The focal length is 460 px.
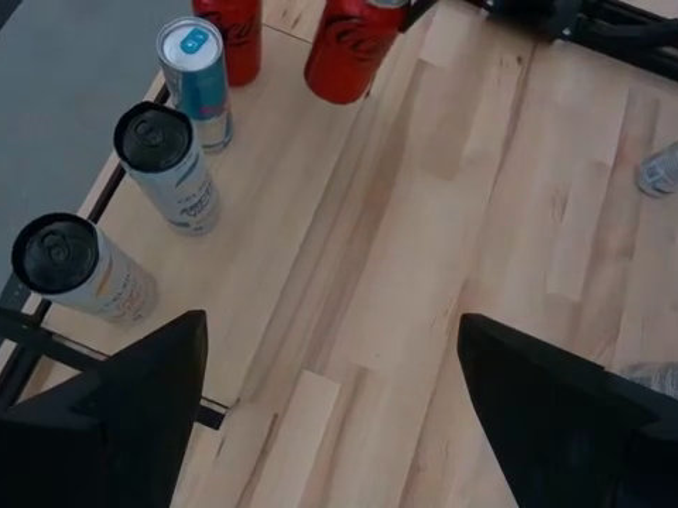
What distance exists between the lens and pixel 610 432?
0.223 feet

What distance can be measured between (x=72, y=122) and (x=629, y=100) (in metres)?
1.420

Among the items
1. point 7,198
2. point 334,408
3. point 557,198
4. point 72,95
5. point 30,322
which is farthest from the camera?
point 72,95

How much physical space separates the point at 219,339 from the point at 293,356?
0.283ft

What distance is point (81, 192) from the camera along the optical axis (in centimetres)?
129.4

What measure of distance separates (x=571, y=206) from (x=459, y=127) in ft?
0.545

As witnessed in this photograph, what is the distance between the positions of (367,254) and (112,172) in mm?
296

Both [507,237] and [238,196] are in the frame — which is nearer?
[238,196]

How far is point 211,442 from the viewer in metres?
0.440

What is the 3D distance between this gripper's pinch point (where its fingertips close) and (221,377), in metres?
0.339

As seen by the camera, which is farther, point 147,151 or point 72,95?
point 72,95

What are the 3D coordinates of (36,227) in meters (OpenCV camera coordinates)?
(-0.194, -0.017, 0.278)

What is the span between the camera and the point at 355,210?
532 millimetres

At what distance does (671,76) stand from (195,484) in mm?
783

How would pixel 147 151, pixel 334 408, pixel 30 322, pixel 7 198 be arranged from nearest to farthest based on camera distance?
pixel 147 151, pixel 30 322, pixel 334 408, pixel 7 198

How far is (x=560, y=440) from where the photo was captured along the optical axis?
78 millimetres

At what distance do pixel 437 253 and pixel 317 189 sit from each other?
159 millimetres

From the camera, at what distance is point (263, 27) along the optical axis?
530mm

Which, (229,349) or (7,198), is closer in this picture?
(229,349)

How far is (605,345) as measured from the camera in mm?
535

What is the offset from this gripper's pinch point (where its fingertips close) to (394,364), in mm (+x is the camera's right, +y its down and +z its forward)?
(57, 98, 381)

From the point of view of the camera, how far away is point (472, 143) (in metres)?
0.582

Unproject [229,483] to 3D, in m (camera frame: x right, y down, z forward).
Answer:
(-0.107, 0.223, 0.433)

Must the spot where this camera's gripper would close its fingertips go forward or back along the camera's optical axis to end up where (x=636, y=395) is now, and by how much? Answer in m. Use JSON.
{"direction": "back", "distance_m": 0.037}

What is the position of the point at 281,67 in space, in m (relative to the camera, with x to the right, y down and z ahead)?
(-0.066, -0.213, 0.517)

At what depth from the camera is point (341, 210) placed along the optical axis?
53.0 centimetres

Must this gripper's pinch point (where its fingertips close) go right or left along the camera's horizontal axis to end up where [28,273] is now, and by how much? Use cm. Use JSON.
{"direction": "left", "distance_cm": 19.5}
